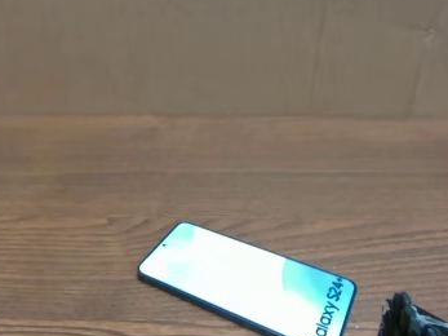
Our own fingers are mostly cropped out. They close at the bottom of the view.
Distance from the claw tips to the phone is estimated at 0.229 meters.
